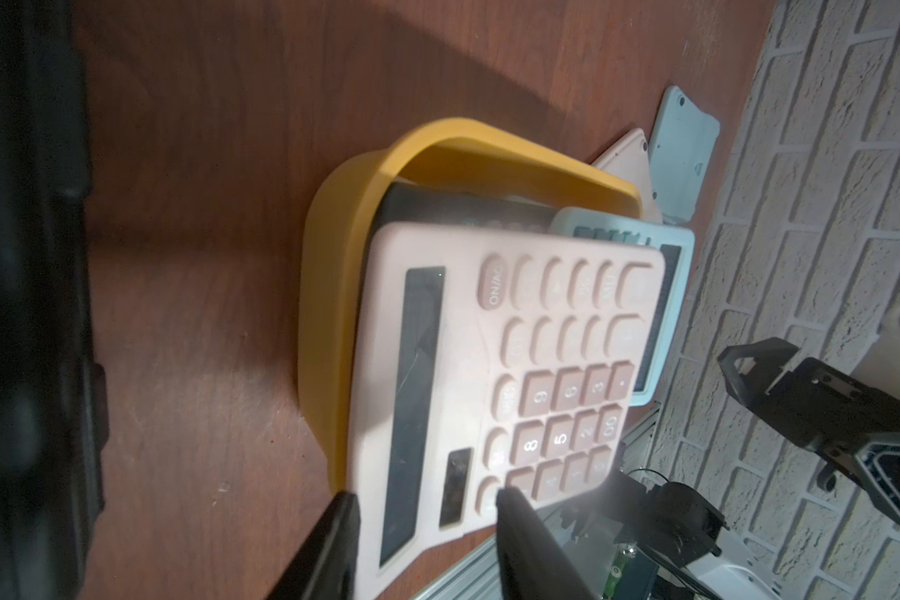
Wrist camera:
Question: My fingers need to get to the pink calculator at x=479, y=370. Left or right, up or down, forward or back, by how much each?
Answer: 0.7 in to the right, 0.5 in up and 1.4 in forward.

